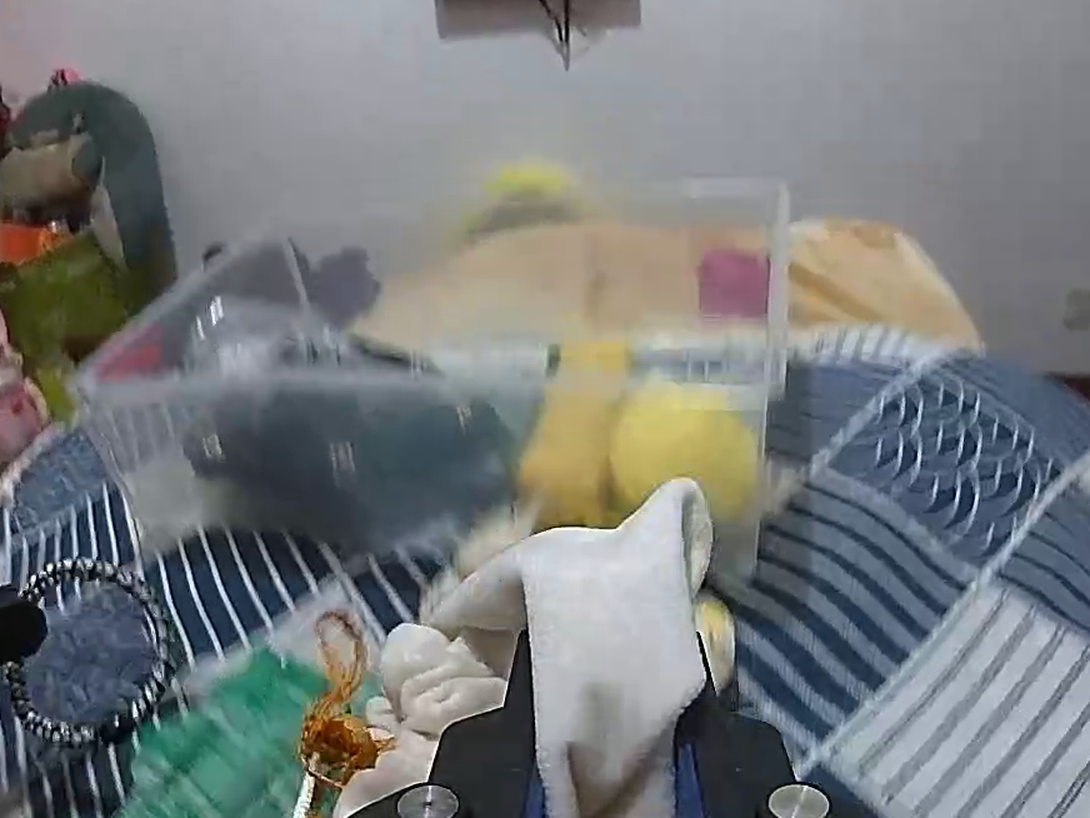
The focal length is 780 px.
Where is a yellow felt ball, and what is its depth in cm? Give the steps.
Position in the image: (673, 428)
Edge pixels: (612, 441), (758, 459)
Size in pixels = √((758 − 612)² + (459 − 441)²) = 147 px
Actual size ≈ 3.9 cm
Depth = focal length × actual size ÷ size in pixels = 780 × 3.9 ÷ 147 = 20.7 cm
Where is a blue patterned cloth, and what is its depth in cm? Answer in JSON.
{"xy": [971, 648], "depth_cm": 19.6}
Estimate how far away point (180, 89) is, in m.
1.439
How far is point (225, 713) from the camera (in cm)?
18.6
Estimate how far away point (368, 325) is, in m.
0.381
